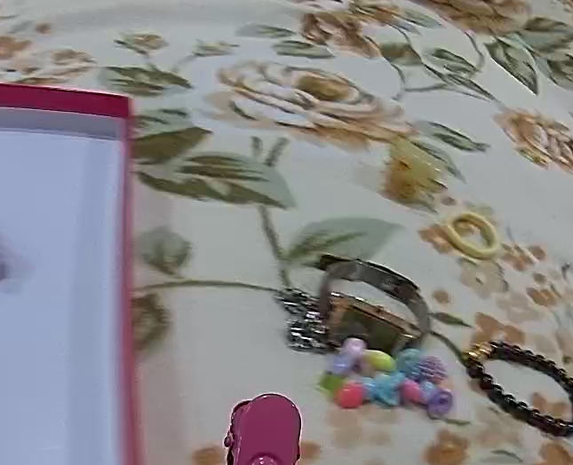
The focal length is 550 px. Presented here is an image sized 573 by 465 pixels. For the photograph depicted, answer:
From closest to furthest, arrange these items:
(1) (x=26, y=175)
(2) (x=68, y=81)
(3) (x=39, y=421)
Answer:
(3) (x=39, y=421) < (1) (x=26, y=175) < (2) (x=68, y=81)

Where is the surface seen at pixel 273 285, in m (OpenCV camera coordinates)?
(-0.006, 0.025, 0.259)

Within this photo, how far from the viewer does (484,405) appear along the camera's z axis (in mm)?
233

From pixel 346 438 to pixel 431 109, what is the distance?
34.0 centimetres

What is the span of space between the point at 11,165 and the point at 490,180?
1.083 ft

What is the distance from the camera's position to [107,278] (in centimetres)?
23.1

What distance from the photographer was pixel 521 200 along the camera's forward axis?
1.302 feet

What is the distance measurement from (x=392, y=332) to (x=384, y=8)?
0.486 meters

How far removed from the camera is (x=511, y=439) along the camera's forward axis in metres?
0.221

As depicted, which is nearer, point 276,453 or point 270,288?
point 276,453

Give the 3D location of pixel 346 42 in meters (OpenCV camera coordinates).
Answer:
(0.060, -0.191, 0.520)

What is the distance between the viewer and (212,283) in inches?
9.75

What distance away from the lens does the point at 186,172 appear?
308mm

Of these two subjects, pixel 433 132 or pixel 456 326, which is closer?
pixel 456 326

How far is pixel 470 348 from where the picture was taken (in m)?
0.264

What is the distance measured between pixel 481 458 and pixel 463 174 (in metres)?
0.235

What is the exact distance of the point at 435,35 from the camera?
2.010 feet
